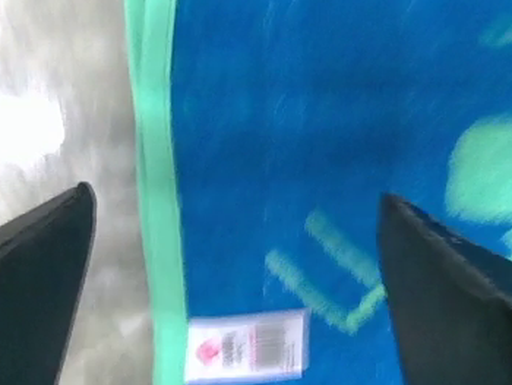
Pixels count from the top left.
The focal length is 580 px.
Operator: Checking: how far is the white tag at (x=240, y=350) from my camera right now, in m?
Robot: Approximately 0.248 m.
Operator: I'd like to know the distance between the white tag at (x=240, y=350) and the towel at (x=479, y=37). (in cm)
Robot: Approximately 16.4 cm.
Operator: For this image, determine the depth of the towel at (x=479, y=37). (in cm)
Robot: The camera is 22.3 cm from the towel at (x=479, y=37).
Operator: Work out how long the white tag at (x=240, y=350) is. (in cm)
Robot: I'd guess 5.3 cm.
